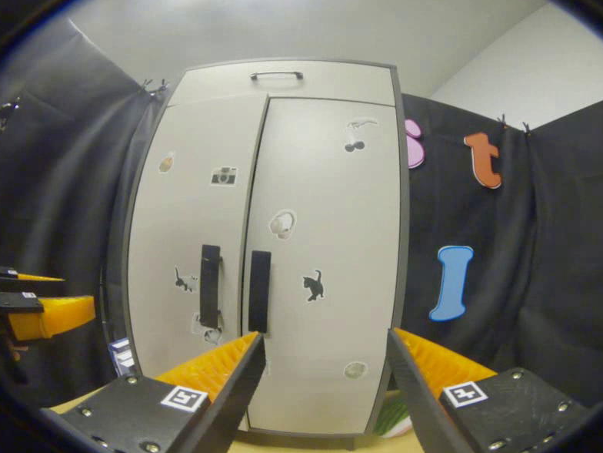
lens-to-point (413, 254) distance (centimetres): 74.5
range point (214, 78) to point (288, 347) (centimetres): 65.1
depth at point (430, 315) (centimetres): 72.8
